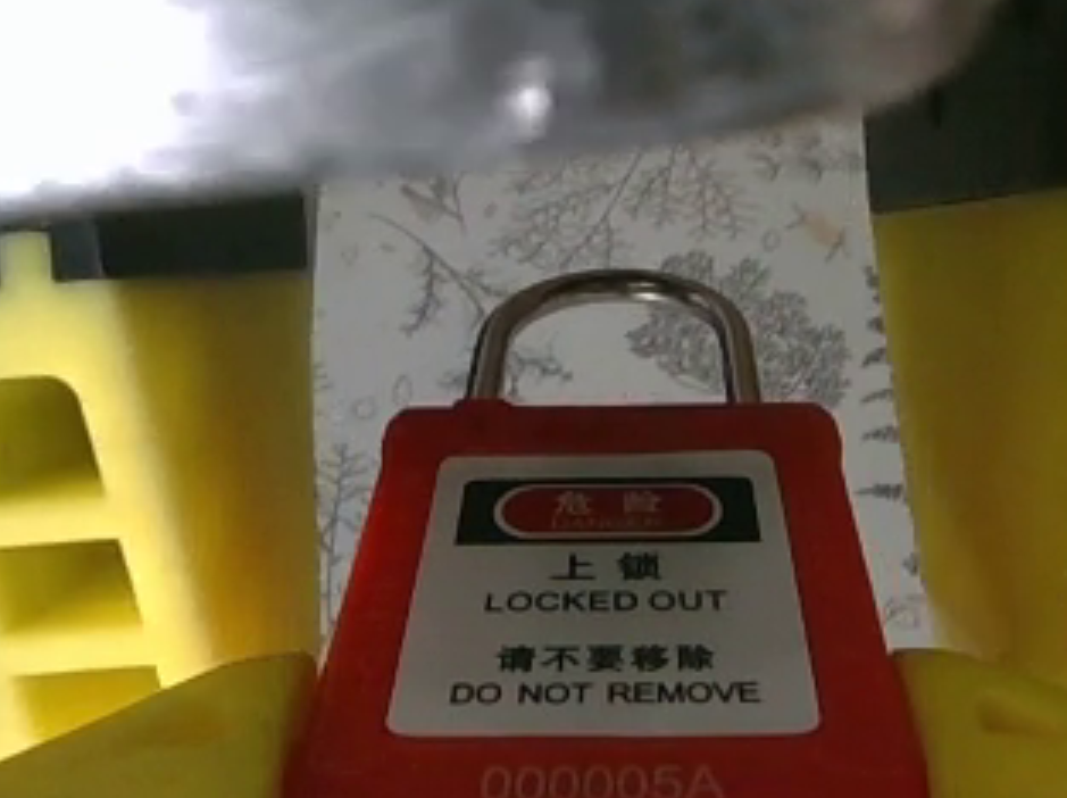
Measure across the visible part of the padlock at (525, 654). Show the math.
Real size: about 3.7 cm
Edges: (328, 654), (888, 654)
Size in pixels = 888 - 328 = 560 px
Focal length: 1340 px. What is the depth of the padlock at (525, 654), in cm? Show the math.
Depth = focal length * real size / size in pixels = 1340 * 3.7 / 560 = 8.9 cm
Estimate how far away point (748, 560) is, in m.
0.09
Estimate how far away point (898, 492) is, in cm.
32.7
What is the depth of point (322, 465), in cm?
32.9
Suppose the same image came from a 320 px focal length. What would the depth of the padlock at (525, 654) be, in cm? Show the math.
Depth = focal length * real size / size in pixels = 320 * 3.7 / 560 = 2.1 cm
